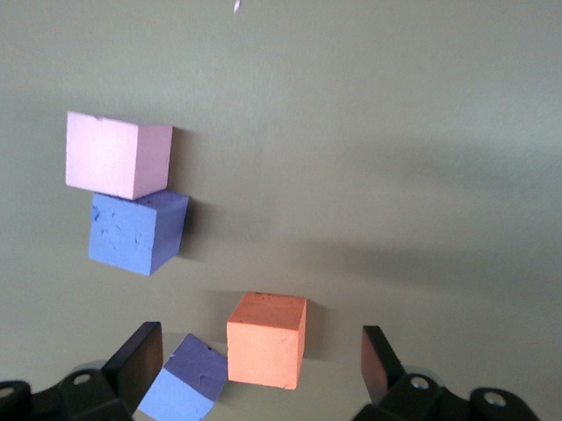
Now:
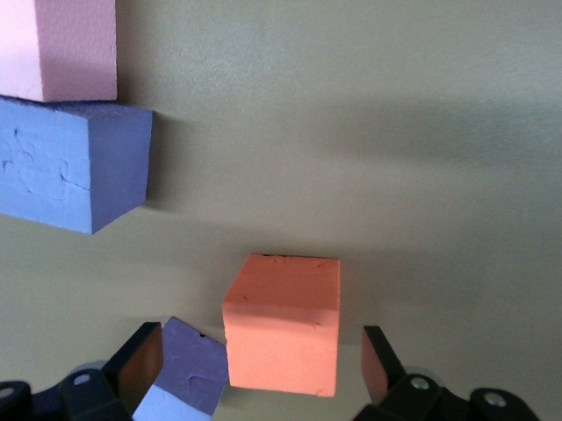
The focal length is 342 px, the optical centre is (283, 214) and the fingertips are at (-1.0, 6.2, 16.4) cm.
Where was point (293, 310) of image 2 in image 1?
[270, 330]
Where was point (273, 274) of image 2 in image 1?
[261, 306]
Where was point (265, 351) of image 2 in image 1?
[252, 356]
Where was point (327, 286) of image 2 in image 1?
[294, 315]
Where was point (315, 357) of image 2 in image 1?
[283, 362]
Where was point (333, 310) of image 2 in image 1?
[296, 330]
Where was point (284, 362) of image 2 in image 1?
[264, 365]
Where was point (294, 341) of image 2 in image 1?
[271, 350]
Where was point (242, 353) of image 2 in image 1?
[237, 358]
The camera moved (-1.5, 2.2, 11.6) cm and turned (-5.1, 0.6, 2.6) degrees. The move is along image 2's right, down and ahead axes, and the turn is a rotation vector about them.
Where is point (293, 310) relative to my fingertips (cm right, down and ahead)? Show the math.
Same point in image 1: (270, 330)
Lens distortion: small
Without the rotation = (270, 330) rotated by (5.1, -0.6, -2.6) degrees = (271, 298)
Shift in x = 271 - 293 = -22 px
Pixels from centre = 271 - 283 = -12 px
Depth = (focal length * move right - pixels from centre * move ahead) / shift = (342 * (-1.5) - (-12) * 11.6) / (-22) = (-513 - (-139.2)) / (-22) = -373.8 / (-22) = 17.0 cm
Right of the camera = (x - centre x) * depth / focal length = (293 - 283) * 17.0 / 342 = 0.5 cm
Down from the camera = (y - centre y) * depth / focal length = (310 - 214) * 17.0 / 342 = 4.8 cm
Offset = (right, down, depth) - fingertips = (0.5, 4.8, 17.0) - (-1.0, 6.2, 16.4) = (1.5, -1.4, 0.6) cm
Would the fingertips close on that exact spot? maybe
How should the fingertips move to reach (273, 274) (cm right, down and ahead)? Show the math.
Same point in image 1: (261, 306)
Lens distortion: small
Without the rotation = (261, 306) rotated by (5.1, -0.6, -2.6) degrees = (261, 275)
Shift in x = 261 - 273 = -12 px
Pixels from centre = 261 - 283 = -22 px
Depth = (focal length * move right - pixels from centre * move ahead) / shift = (342 * (-1.5) - (-22) * 11.6) / (-12) = (-513 - (-255.2)) / (-12) = -257.8 / (-12) = 21.5 cm
Right of the camera = (x - centre x) * depth / focal length = (273 - 283) * 21.5 / 342 = -0.6 cm
Down from the camera = (y - centre y) * depth / focal length = (274 - 214) * 21.5 / 342 = 3.8 cm
Offset = (right, down, depth) - fingertips = (-0.6, 3.8, 21.5) - (-1.0, 6.2, 16.4) = (0.4, -2.4, 5.1) cm
Would the fingertips close on that exact spot? no
